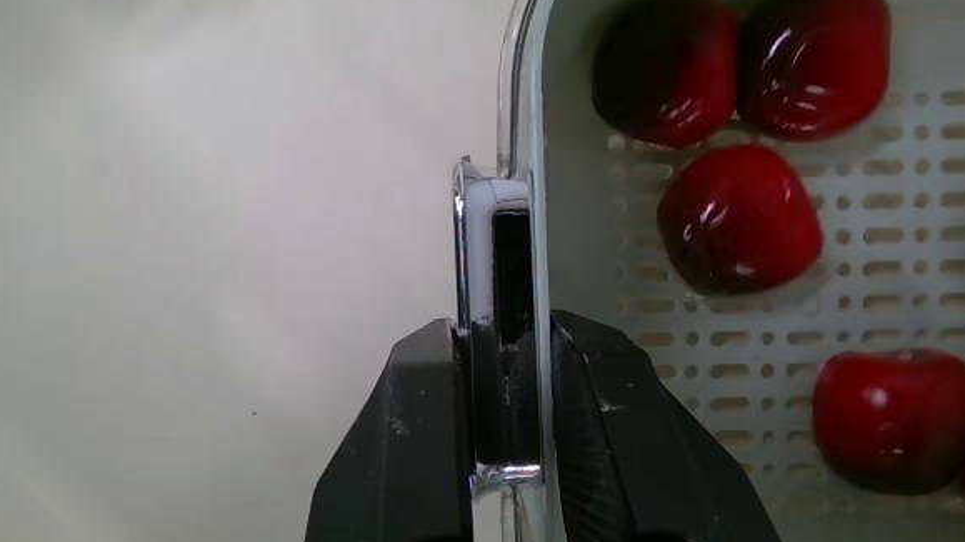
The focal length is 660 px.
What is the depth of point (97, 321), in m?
0.176
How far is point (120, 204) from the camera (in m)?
0.174
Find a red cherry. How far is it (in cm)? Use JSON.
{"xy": [737, 217], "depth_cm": 13.5}
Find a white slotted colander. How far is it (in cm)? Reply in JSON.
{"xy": [922, 225], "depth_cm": 15.2}
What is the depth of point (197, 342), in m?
0.174
